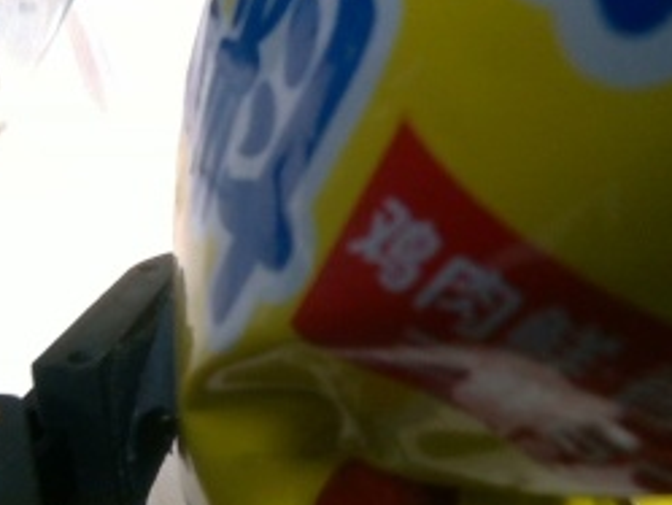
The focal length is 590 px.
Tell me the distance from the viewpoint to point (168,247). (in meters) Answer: About 0.21 meters
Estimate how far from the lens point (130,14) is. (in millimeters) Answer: About 251 millimeters
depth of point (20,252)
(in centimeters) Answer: About 17 centimeters
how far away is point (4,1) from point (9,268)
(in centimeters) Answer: About 7 centimeters
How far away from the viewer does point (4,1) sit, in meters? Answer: About 0.15 meters
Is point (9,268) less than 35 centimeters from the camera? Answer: Yes
